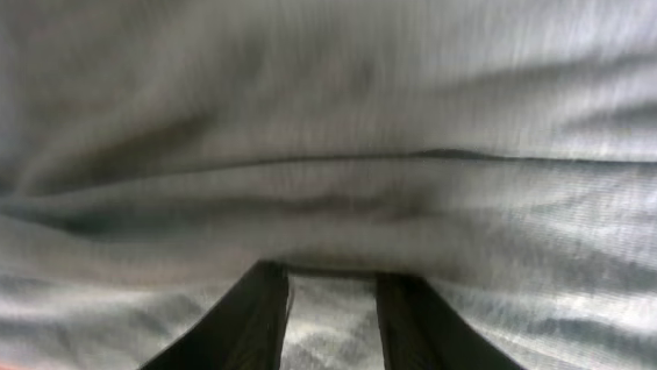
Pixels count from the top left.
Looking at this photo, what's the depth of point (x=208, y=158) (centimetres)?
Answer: Roughly 10.2 cm.
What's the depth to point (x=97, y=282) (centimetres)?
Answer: 11.9 cm.
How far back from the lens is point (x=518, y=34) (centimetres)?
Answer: Estimated at 7.6 cm.
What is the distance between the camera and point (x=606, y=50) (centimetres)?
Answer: 7.2 cm, roughly.
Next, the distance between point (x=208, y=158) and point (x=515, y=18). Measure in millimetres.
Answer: I'd say 80 mm.
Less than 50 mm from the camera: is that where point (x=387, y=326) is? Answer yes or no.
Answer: No
